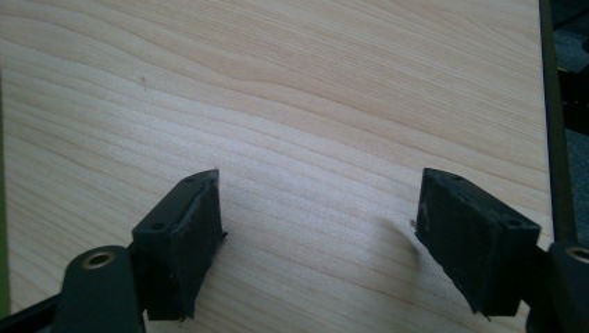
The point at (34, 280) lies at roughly 0.119 m from the camera.
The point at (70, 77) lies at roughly 0.165 m from the camera.
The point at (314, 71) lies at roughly 0.182 m from the camera.
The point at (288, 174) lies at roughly 0.149 m from the camera.
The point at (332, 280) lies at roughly 0.128 m from the camera.
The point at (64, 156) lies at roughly 0.144 m from the camera.
